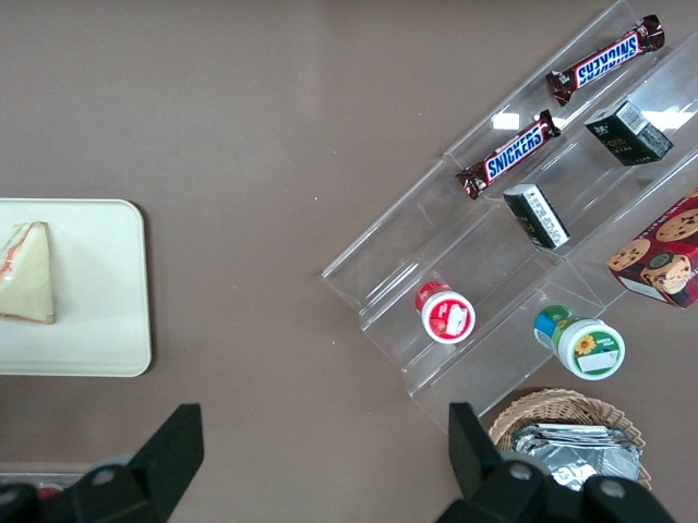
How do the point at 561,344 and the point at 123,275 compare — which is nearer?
the point at 561,344

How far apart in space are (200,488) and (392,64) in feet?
2.212

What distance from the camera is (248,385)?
0.637m

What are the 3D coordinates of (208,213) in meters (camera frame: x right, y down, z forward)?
(-0.204, -0.063, 0.600)

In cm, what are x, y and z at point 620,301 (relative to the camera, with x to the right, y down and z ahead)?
(36.7, 6.0, 60.6)

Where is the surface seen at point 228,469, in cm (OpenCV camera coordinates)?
(-19.2, 32.0, 65.8)

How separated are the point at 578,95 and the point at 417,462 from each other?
0.550 meters

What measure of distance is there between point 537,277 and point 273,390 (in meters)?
0.408

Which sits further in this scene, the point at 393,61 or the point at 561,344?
the point at 393,61

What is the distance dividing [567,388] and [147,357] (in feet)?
1.989

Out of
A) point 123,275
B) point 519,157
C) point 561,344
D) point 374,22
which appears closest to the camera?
point 561,344

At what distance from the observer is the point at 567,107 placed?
54.4 centimetres

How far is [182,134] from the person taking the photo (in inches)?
23.09

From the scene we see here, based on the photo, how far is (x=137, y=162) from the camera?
59.3 cm

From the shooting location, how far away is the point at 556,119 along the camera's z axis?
54.6 centimetres

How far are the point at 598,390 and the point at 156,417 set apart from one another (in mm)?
648

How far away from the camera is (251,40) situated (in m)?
0.565

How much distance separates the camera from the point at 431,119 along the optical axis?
574mm

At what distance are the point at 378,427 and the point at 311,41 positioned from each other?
54.5 cm

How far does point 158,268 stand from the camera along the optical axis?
613 mm

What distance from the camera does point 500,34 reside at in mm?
557

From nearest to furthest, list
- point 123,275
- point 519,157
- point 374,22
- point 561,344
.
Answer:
point 561,344 → point 519,157 → point 374,22 → point 123,275

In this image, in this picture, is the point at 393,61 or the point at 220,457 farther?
the point at 220,457
